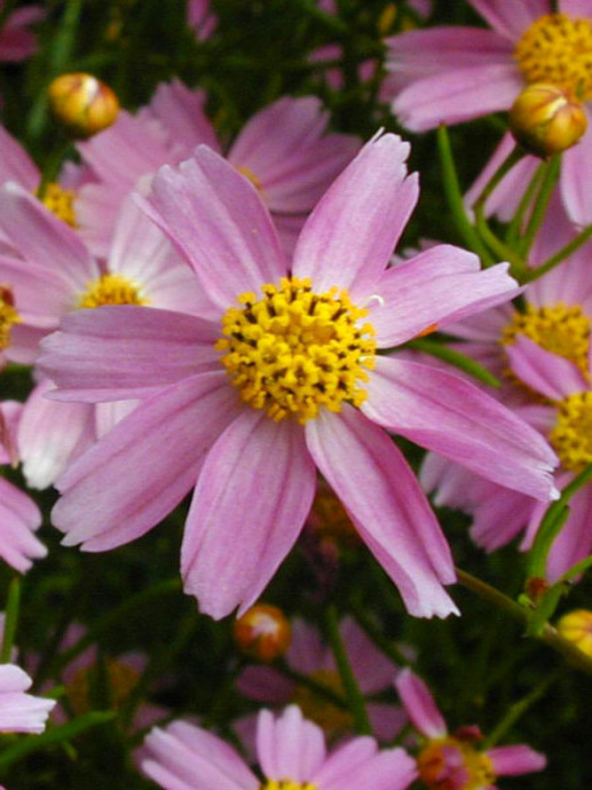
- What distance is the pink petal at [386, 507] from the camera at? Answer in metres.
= 0.112
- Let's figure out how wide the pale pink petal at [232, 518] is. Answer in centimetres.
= 0.6
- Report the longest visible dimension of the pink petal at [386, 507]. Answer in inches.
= 0.5
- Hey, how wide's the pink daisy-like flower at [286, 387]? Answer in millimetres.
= 30
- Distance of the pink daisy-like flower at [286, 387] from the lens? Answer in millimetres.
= 116
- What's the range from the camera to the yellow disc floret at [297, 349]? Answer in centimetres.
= 11.9
